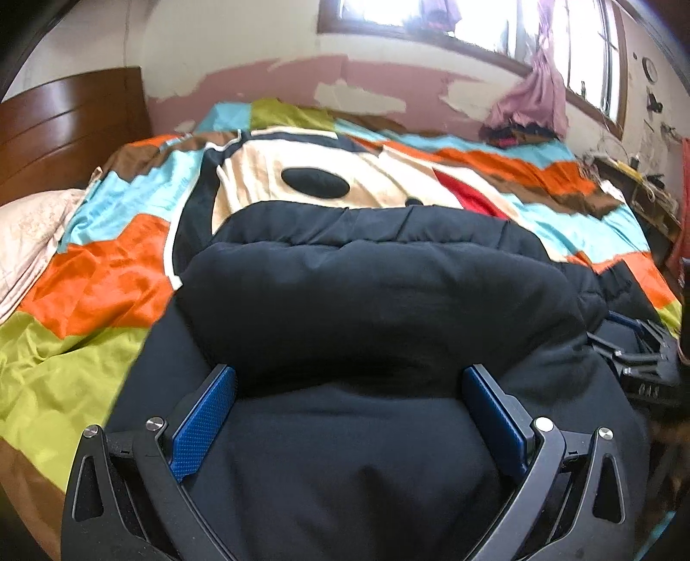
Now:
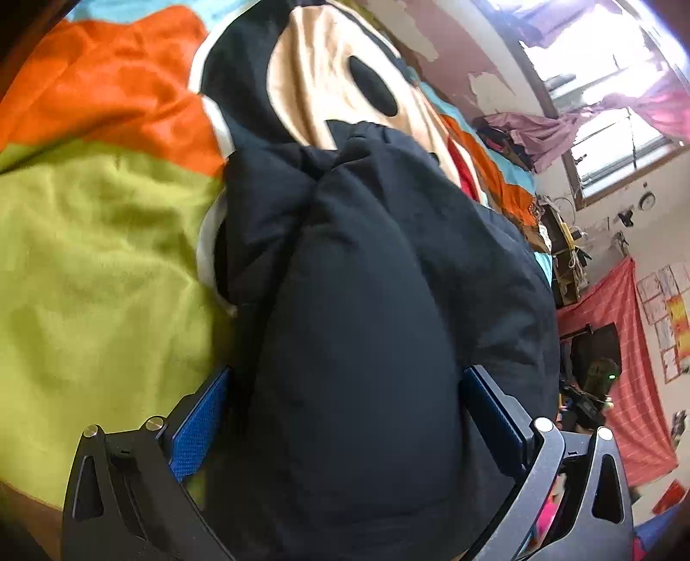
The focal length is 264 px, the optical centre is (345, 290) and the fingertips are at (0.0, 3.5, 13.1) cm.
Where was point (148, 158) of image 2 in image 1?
[143, 330]
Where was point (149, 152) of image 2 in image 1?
[143, 326]
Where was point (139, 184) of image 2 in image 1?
[140, 346]
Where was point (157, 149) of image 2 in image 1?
[146, 322]
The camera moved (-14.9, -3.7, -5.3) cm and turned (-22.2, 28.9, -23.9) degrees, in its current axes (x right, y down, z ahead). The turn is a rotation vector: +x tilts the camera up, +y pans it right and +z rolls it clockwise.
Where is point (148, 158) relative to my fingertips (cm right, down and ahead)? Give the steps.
Match in image 1: (143, 330)
Lens distortion: too large to triangulate
Depth by eye ≈ 12.8 cm
Right of the camera ≈ -13.8 cm
Down from the camera ≈ -9.2 cm
Offset = (right, down, depth) - fingertips = (-13.8, -9.2, 12.8) - (0.0, 3.5, 13.1) = (-13.8, -12.7, -0.3) cm
Between the fingers? no
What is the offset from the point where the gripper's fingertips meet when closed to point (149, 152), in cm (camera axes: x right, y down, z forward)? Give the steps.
Match in image 1: (143, 326)
Lens distortion: too large to triangulate
Depth by eye ≈ 12.7 cm
Right of the camera ≈ -13.7 cm
Down from the camera ≈ -9.6 cm
Offset = (right, down, depth) - fingertips = (-13.7, -9.6, 12.7) - (0.0, 3.5, 13.1) = (-13.7, -13.1, -0.4) cm
Between the fingers? no
